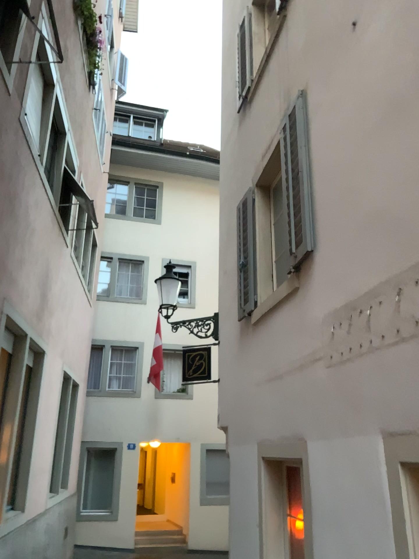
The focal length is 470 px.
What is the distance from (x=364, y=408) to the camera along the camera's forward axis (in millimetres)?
2707

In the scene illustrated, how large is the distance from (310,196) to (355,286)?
3.44 feet

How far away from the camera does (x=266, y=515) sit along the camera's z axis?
4.41 metres

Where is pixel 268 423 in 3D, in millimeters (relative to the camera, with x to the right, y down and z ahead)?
(555, 1391, 4336)

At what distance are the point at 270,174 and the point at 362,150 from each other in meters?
2.02

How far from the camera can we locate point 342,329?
3.06 metres

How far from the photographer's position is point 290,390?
3895 mm

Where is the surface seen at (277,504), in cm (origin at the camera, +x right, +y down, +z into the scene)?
(65, 219, 445)

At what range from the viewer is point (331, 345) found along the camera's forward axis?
3189 millimetres

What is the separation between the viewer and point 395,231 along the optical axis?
101 inches

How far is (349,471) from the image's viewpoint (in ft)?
9.20

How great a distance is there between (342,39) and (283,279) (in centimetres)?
200

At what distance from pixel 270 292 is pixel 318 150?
1645mm

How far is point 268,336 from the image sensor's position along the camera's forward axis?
465 cm

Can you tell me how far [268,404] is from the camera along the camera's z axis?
14.5ft

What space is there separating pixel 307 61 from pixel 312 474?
11.1 ft

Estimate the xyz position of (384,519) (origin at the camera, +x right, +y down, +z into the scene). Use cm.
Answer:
(92, 129, 246)
